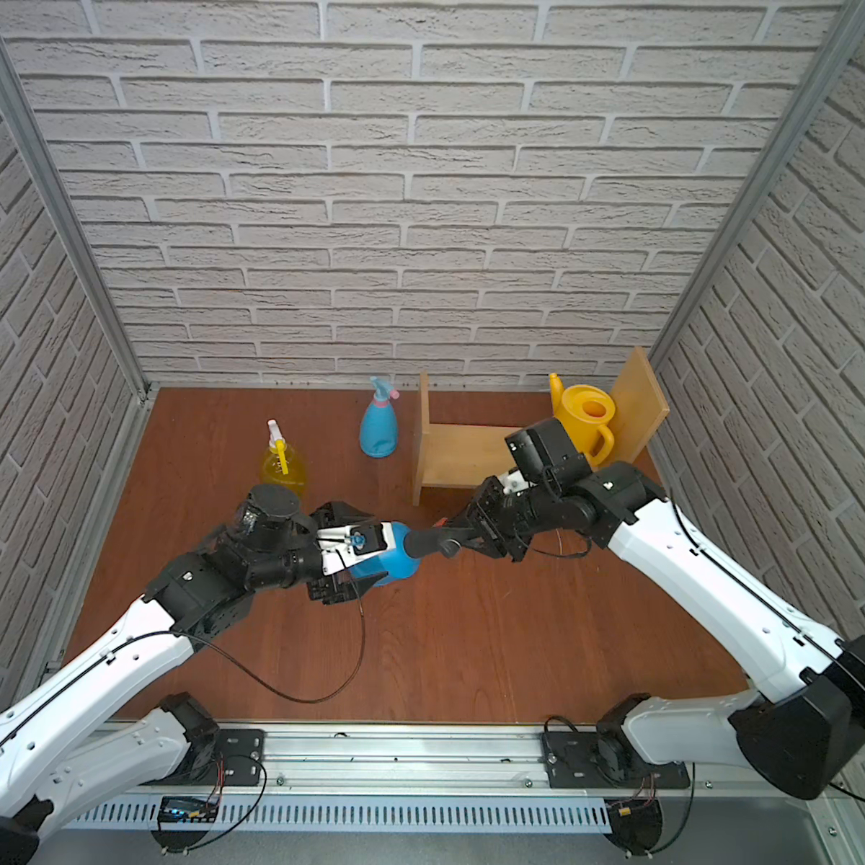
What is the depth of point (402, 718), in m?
0.80
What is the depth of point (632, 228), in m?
0.96
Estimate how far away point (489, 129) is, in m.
0.83
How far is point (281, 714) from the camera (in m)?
0.80
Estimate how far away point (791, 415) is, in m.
0.82
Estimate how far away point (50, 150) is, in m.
0.86
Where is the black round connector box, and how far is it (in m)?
(633, 822), 0.711 m
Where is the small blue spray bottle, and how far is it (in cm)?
(378, 432), 105.4 cm
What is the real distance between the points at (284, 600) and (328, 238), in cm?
66.4
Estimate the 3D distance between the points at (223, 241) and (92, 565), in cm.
65.1
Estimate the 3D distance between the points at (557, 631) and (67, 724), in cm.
73.4
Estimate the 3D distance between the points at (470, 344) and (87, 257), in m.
0.80
